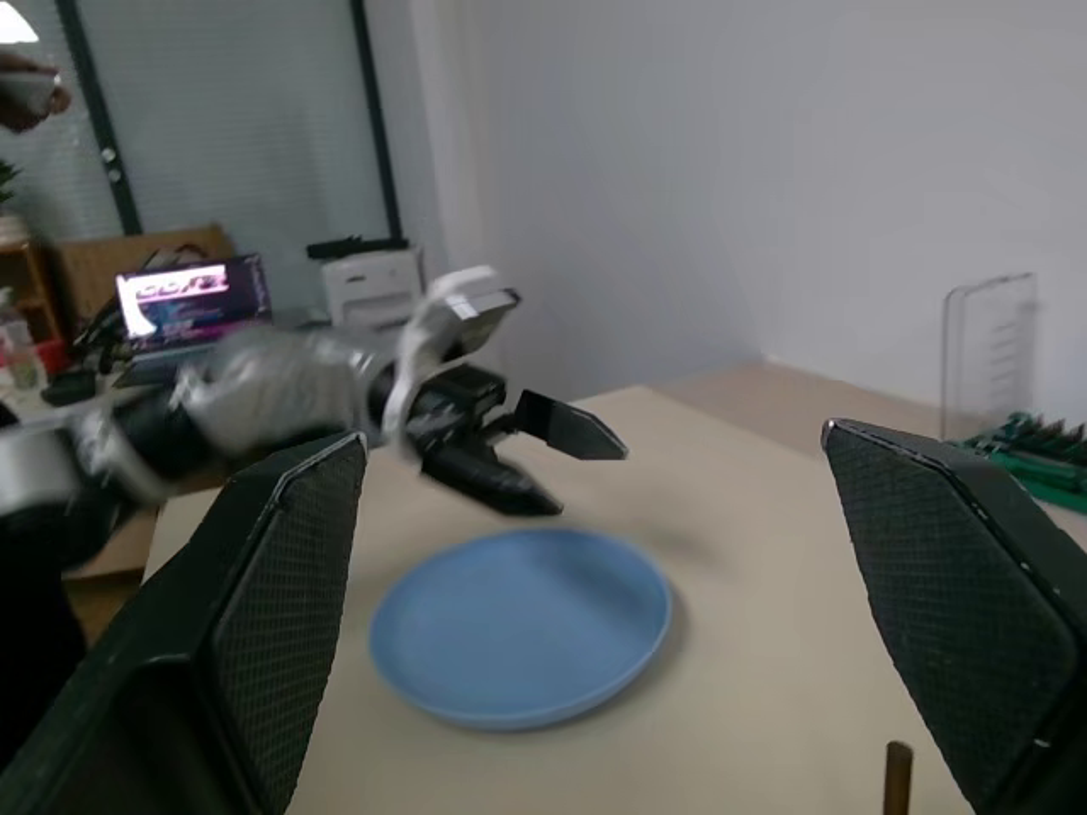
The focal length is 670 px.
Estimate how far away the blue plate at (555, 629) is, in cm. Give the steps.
True size ≈ 18.1 cm
Endpoints: (371, 629), (666, 629)
Apparent size = 666 - 371 = 295 px
Depth = focal length × true size / apparent size = 670 × 18.1 / 295 = 41.1 cm
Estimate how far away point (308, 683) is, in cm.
7.6
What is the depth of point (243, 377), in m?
0.396
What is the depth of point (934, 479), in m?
0.074
